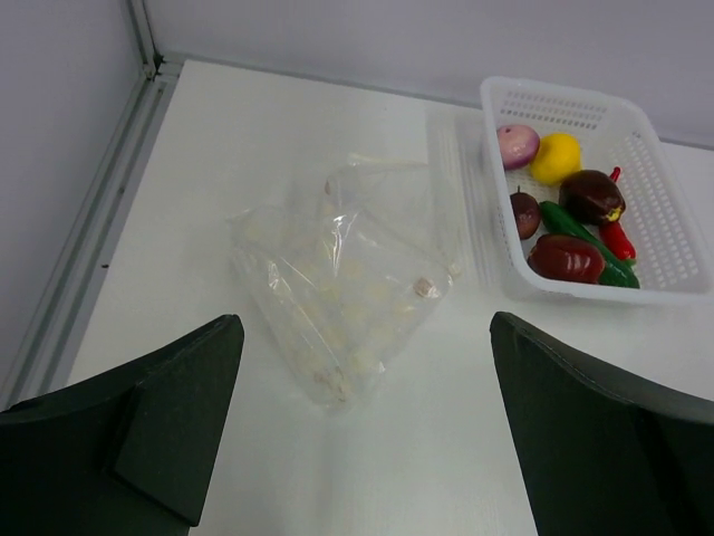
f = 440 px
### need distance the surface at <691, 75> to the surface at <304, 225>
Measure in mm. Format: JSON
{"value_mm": 680}

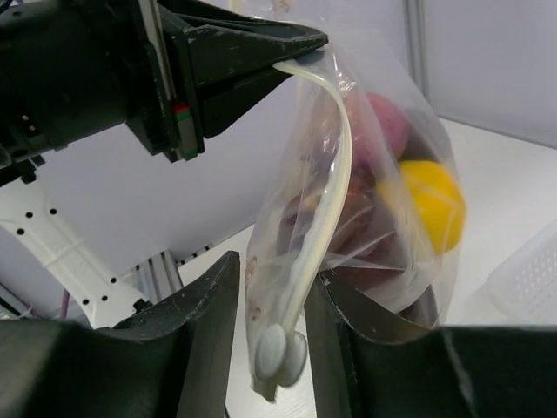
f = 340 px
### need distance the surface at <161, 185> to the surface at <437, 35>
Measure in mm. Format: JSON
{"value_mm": 674}

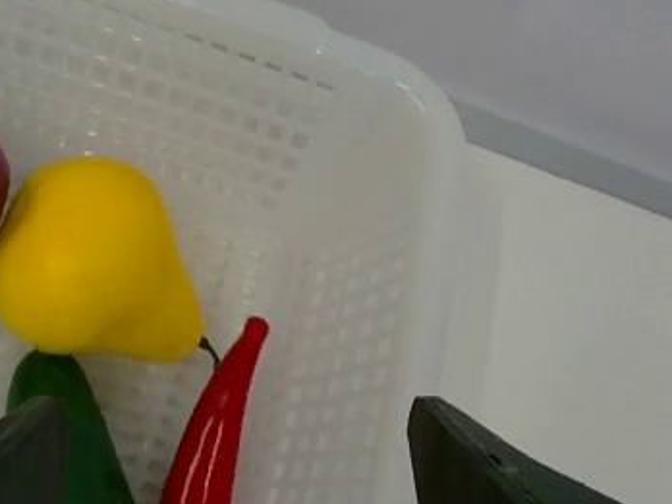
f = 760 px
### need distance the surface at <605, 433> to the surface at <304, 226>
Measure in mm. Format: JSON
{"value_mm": 182}

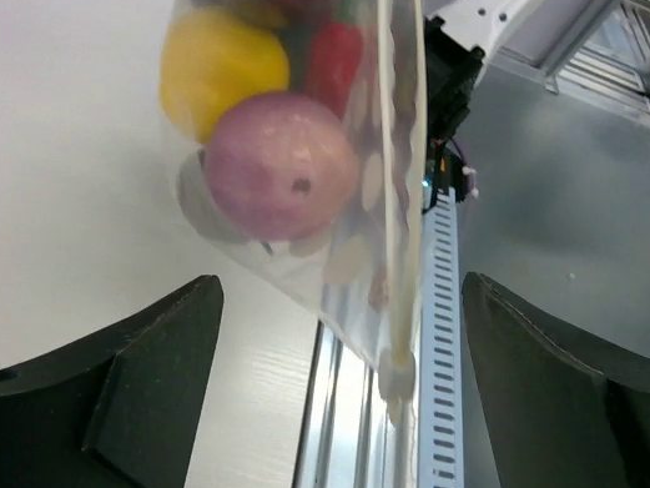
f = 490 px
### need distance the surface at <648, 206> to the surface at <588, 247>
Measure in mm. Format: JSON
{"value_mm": 165}

